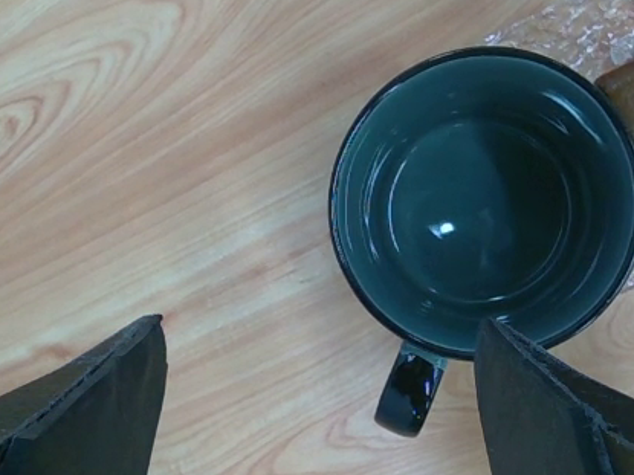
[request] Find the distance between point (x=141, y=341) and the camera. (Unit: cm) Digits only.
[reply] 13
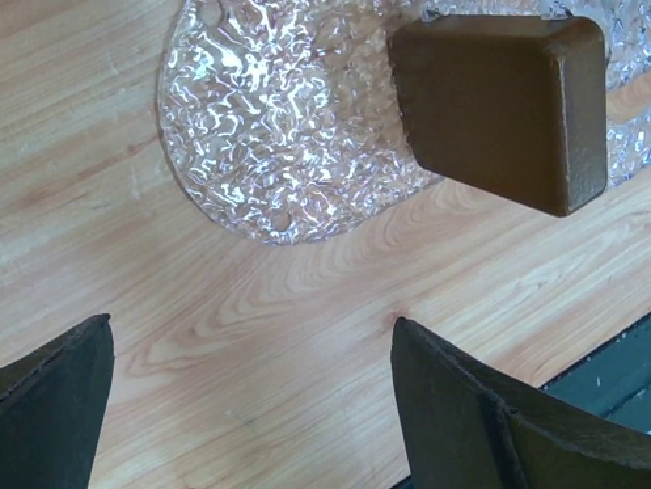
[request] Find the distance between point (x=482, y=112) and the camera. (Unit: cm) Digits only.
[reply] 20
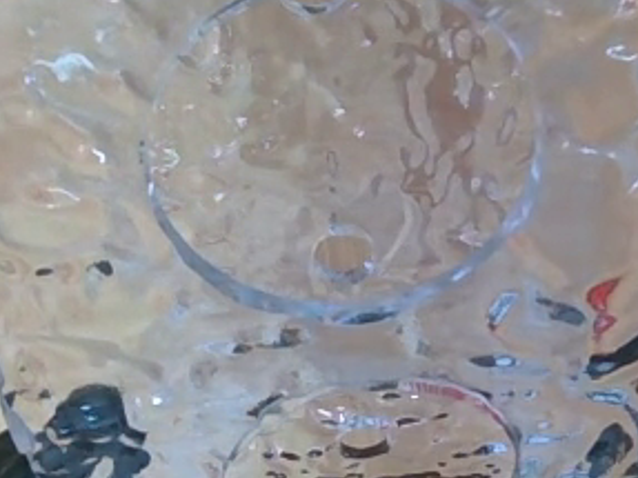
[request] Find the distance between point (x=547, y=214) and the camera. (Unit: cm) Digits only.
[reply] 8
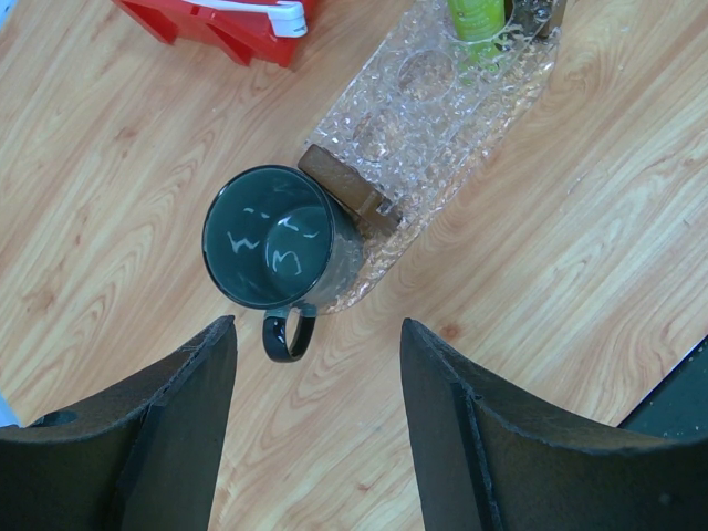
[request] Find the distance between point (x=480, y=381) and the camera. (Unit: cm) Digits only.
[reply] 10
